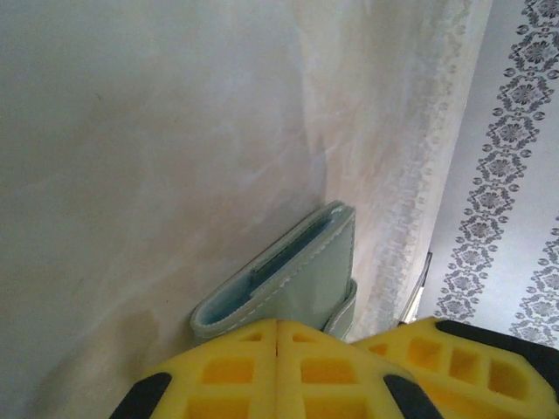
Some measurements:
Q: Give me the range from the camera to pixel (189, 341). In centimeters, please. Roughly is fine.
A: 9
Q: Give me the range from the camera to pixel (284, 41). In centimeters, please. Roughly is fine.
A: 9
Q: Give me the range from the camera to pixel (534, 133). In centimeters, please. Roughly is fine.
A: 54
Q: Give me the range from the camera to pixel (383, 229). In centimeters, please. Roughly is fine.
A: 24
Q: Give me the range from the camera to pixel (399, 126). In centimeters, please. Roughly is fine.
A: 21
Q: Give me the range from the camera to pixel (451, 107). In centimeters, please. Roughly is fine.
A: 38
